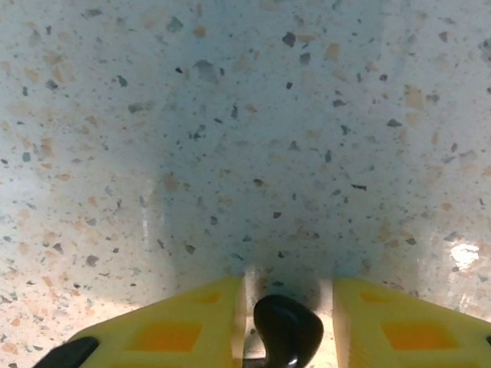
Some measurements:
> Compute the distance from the fingertips to the black earbud at pixel column 284, row 337. (Unit: millimeters)
Roughly 11 millimeters.
